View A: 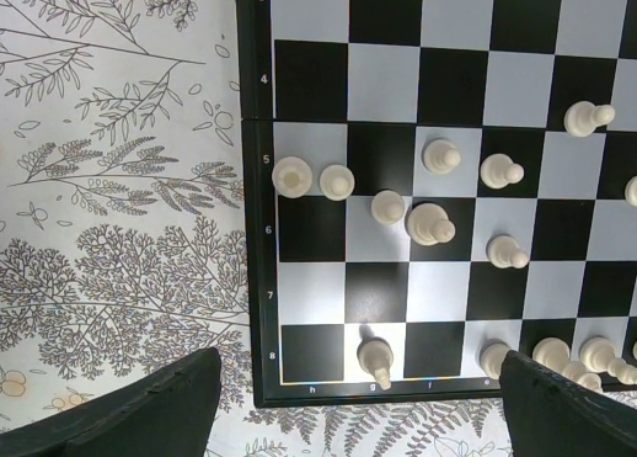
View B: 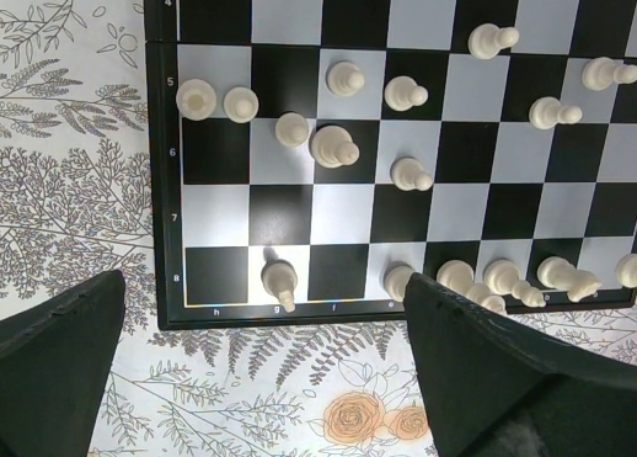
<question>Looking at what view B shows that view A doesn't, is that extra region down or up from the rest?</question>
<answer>Down.</answer>
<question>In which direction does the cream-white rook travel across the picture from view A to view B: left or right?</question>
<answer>Left.</answer>
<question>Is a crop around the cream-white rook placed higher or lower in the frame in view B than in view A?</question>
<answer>Higher.</answer>
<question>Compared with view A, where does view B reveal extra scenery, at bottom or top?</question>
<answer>Bottom.</answer>
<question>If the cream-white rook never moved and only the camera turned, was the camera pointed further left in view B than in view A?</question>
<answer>No.</answer>
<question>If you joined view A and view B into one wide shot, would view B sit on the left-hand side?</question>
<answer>No.</answer>
